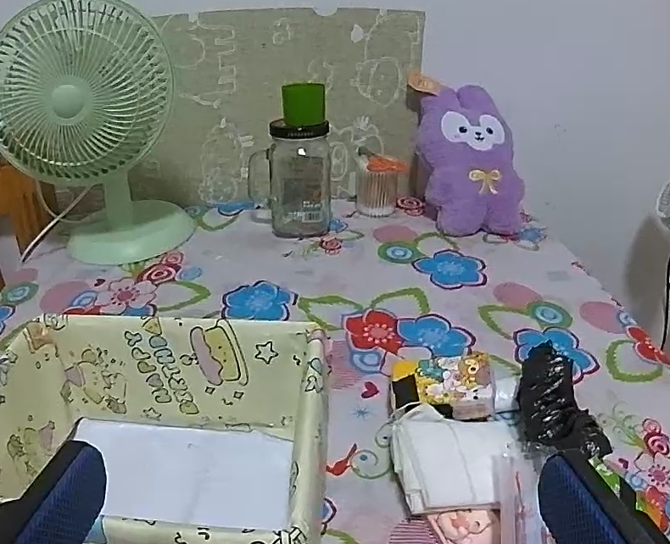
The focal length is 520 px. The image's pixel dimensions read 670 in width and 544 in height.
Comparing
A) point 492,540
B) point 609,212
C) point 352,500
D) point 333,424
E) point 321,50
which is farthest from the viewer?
point 609,212

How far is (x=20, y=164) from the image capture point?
0.495 meters

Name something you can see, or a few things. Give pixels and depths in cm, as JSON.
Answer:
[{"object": "green desk fan", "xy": [77, 120], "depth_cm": 46.0}, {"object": "purple plush rabbit", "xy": [471, 163], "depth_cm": 64.2}, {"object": "yellow patterned fabric box", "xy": [179, 434], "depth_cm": 33.1}, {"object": "small jar", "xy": [378, 188], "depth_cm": 69.1}, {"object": "green lid", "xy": [304, 106], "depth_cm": 58.1}]

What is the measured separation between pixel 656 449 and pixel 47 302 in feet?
1.946

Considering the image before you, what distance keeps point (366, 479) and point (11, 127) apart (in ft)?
1.578

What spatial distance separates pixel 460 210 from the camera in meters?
0.642

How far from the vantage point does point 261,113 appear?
2.321 feet

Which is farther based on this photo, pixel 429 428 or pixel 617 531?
pixel 429 428

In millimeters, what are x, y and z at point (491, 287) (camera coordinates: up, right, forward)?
(-16, 167, 540)

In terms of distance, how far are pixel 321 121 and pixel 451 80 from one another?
238 mm

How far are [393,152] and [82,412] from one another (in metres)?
0.569

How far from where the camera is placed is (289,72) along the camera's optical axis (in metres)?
0.685

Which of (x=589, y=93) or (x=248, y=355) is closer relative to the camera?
(x=248, y=355)

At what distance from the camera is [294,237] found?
64.4 centimetres

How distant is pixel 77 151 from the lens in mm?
482

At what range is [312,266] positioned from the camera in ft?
1.895

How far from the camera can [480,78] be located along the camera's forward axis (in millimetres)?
712

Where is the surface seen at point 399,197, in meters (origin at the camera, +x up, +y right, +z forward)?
(0.111, 0.096, 0.774)
